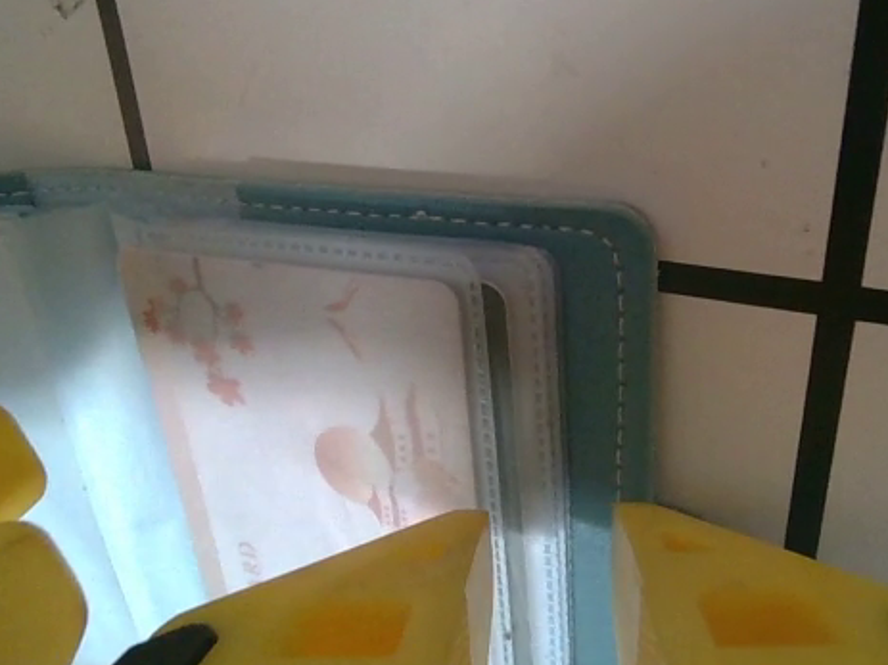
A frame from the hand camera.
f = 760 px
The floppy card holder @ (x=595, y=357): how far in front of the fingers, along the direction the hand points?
0.009 meters

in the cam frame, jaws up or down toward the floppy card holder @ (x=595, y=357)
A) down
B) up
B

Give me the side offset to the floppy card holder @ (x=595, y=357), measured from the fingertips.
right 0.005 meters

